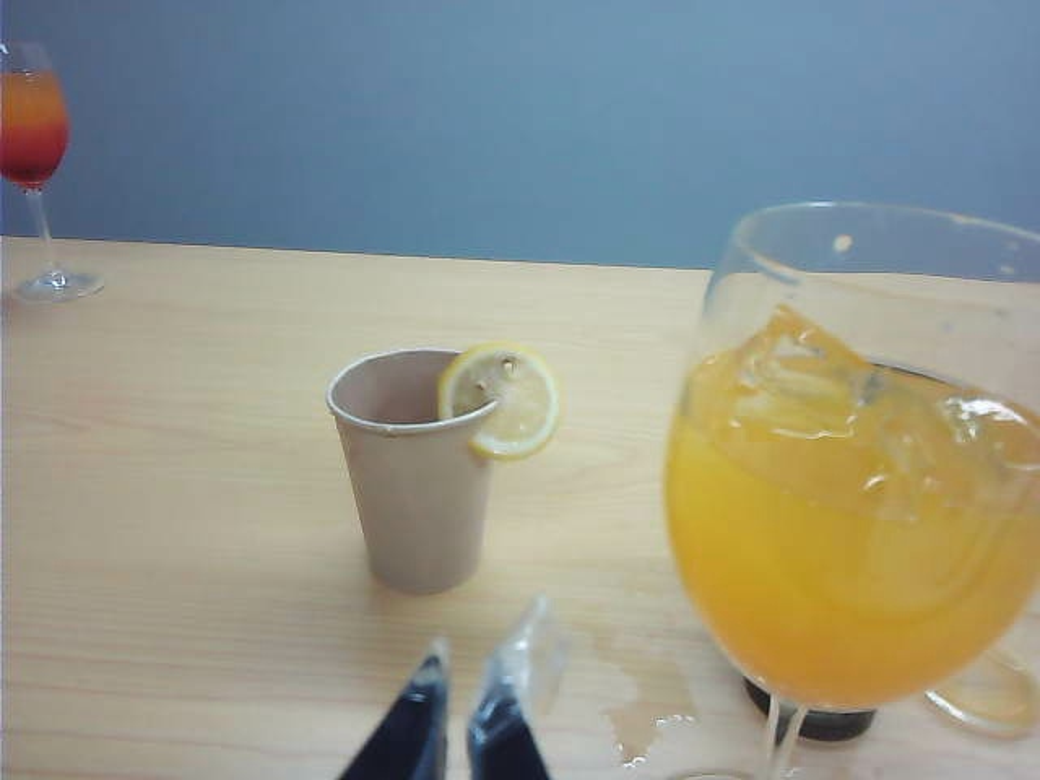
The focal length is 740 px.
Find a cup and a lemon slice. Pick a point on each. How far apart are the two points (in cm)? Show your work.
Cup: pixel (416, 475), depth ≈ 29.5 cm
Lemon slice: pixel (504, 372), depth ≈ 30.8 cm
Difference in the image plane ≈ 5.4 cm
Depth difference = 30.8 - 29.5 = 1.3 cm
Straight-line distance = sqrt(difference in the image plane^2 + depth difference^2) = sqrt(5.4^2 + 1.3^2) = 5.6 cm
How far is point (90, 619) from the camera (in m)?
0.316
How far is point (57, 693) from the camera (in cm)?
28.2
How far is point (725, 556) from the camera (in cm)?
14.3
